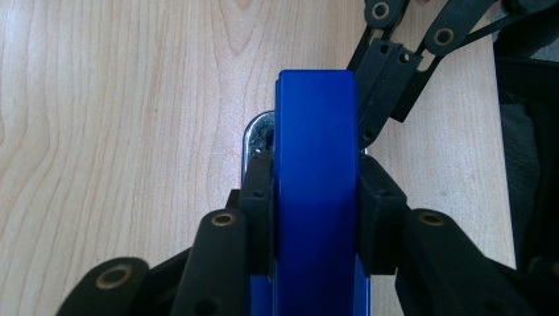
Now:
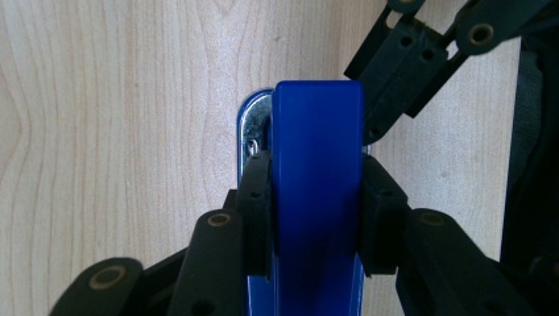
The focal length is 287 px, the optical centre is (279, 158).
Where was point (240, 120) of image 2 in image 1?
[246, 136]
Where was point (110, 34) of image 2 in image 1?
[139, 70]
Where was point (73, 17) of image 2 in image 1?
[112, 58]
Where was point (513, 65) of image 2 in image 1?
[493, 94]
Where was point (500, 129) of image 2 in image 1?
[492, 150]
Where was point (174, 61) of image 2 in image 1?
[191, 91]
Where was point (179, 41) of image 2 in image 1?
[197, 75]
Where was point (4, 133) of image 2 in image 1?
[33, 151]
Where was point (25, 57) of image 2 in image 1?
[67, 88]
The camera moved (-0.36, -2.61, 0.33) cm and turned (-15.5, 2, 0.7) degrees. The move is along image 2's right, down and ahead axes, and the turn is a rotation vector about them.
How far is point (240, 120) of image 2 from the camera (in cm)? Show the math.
Match in image 1: (246, 136)
Lens distortion: small
Corrected for the turn = (246, 136) rotated by (15.5, -2, -0.7) degrees = (233, 54)
Disparity in y = 54 − 120 = -66 px
Pixels from centre = 54 − 158 = -104 px
Depth = (focal length × move down − pixels from centre × move ahead) / disparity = (287 × (-2.61) − (-104) × 0.33) / (-66) = (-749.07 − (-34.32)) / (-66) = -714.75 / (-66) = 10.8 cm
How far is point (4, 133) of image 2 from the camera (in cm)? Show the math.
Match in image 1: (33, 151)
Lens distortion: small
Corrected for the turn = (33, 151) rotated by (15.5, -2, -0.7) degrees = (3, 73)
Disparity in y = 73 − 133 = -60 px
Pixels from centre = 73 − 158 = -85 px
Depth = (focal length × move down − pixels from centre × move ahead) / disparity = (287 × (-2.61) − (-85) × 0.33) / (-60) = (-749.07 − (-28.05)) / (-60) = -721.02 / (-60) = 12.0 cm
